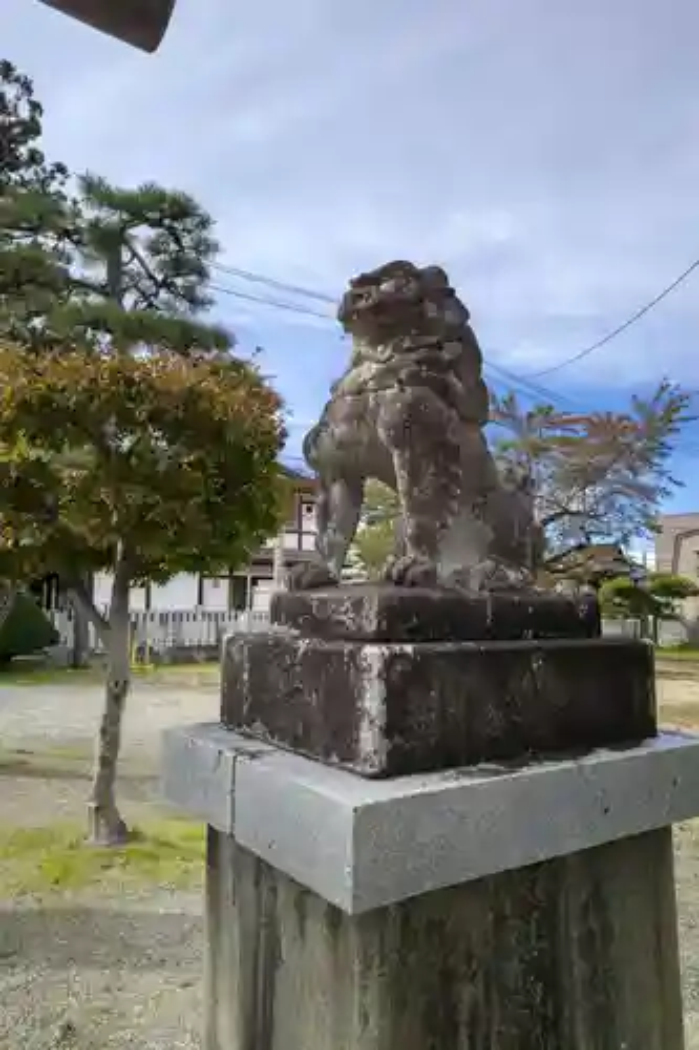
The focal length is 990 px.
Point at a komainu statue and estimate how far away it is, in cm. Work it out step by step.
Pixel: (416, 444)
Endpoints: (383, 267), (446, 582)
Apparent span = √((446 − 383)² + (582 − 267)²) = 321 px
True span ≈ 97.6 cm
Depth = focal length × true span ÷ apparent span = 990 × 97.6 ÷ 321 = 301.0 cm
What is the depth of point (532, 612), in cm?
273.7
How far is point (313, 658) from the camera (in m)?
2.507
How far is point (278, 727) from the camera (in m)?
2.598
